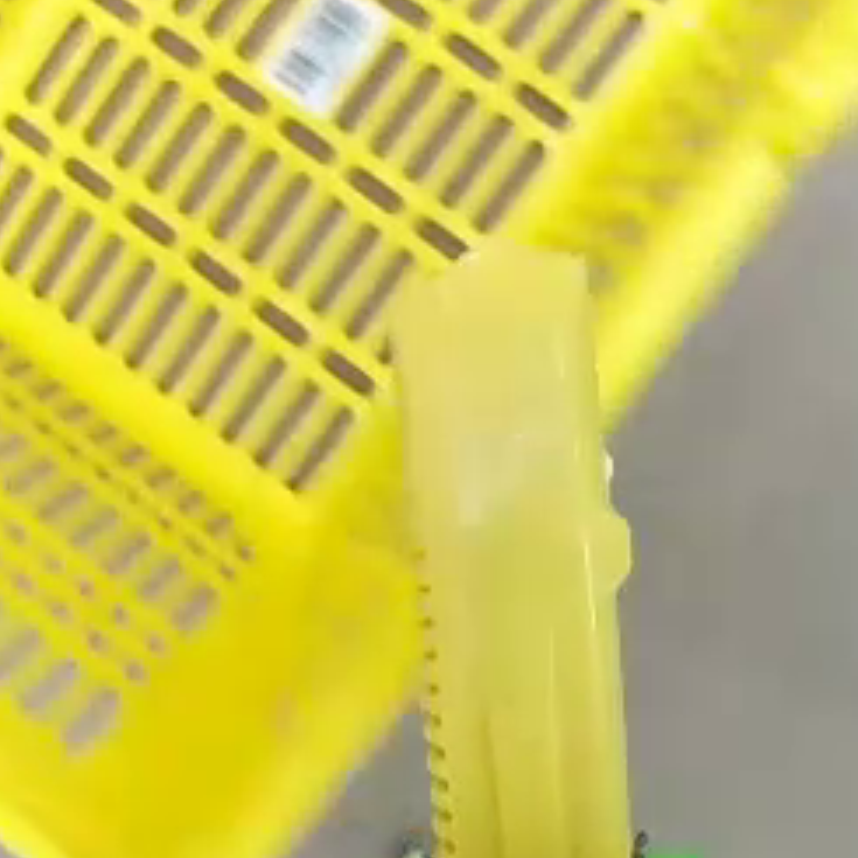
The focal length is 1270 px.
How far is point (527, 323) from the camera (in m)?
0.12
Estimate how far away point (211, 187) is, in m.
0.41
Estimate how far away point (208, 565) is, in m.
0.38
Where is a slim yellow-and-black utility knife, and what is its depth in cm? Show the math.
Position in the image: (513, 586)
Endpoints: (433, 750), (625, 733)
Span in pixels = √((625 - 433)² + (750 - 733)²) = 193 px
True span ≈ 2.1 cm
Depth = focal length × true span / span in pixels = 1270 × 2.1 / 193 = 13.8 cm
